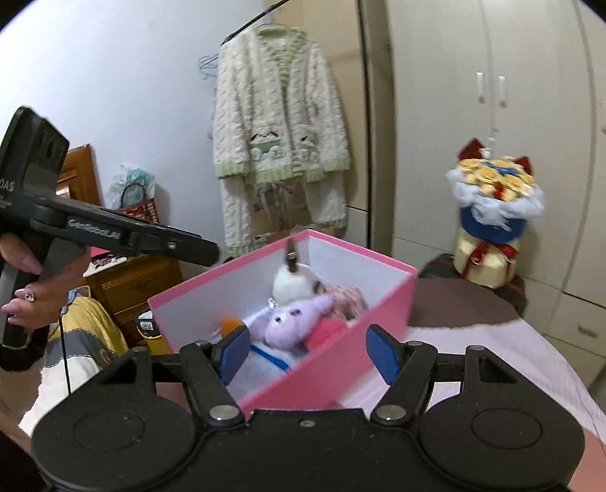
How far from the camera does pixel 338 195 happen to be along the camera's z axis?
127.6 cm

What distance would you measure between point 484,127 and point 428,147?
218 millimetres

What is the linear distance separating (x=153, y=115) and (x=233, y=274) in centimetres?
128.7

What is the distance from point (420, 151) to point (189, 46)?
1.283 meters

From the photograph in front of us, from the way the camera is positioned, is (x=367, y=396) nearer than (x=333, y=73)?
Yes

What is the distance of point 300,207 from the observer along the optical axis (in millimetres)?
1491

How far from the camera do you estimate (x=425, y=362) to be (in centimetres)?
8.2

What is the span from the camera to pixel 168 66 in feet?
3.424

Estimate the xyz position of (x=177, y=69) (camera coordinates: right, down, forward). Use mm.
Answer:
(-672, -1039, 1082)

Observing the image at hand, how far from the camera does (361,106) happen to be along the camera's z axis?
1.033m

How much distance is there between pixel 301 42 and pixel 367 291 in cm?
104.3

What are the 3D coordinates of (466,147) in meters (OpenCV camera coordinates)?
(0.443, -0.335, 0.637)

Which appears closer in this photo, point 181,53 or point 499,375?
point 499,375

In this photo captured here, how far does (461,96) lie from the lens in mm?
671

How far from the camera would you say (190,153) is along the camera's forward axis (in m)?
1.359

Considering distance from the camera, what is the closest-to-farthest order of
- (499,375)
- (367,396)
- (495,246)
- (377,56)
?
1. (499,375)
2. (367,396)
3. (495,246)
4. (377,56)

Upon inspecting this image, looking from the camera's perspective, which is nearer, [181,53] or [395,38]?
[395,38]

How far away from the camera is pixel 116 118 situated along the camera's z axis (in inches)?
40.38

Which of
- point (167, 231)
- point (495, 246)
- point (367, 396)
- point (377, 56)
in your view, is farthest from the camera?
point (377, 56)

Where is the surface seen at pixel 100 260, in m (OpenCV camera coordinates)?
(-0.900, -0.037, 0.997)

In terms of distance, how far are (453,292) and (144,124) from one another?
150.6cm

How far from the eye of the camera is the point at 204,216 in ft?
5.123

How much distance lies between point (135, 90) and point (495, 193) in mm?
1563
